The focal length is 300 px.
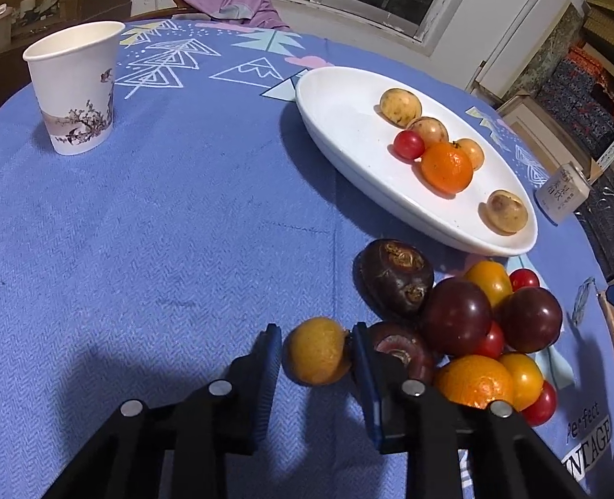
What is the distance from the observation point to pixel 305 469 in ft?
0.323

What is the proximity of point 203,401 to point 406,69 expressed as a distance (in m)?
0.601

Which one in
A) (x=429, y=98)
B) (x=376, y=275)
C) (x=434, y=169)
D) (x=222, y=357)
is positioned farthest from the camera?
(x=429, y=98)

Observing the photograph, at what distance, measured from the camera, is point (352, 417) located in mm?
118

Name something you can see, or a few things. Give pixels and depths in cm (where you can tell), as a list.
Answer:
- orange mandarin (447, 168): 20.8 cm
- blue tablecloth (152, 242): 13.8 cm
- small yellow-orange fruit (318, 351): 11.3 cm
- white oval plate (349, 122): 25.2 cm
- paper cup (73, 89)

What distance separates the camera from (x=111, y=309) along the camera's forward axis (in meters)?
0.112

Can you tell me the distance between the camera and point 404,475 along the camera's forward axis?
0.345 feet

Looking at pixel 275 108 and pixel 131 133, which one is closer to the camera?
pixel 131 133

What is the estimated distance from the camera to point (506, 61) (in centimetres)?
102.1

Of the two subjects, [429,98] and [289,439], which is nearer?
[289,439]

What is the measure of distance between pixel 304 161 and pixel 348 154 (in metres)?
0.055

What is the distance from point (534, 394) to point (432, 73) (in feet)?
4.997

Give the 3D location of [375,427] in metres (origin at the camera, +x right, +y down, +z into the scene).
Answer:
(0.017, 0.046, 0.064)

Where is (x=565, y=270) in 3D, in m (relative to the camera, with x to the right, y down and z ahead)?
(0.331, 0.023, 0.270)

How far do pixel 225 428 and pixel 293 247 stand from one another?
11.1cm

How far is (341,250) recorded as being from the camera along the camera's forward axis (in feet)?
0.563

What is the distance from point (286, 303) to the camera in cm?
14.2

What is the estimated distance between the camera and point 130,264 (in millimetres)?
127
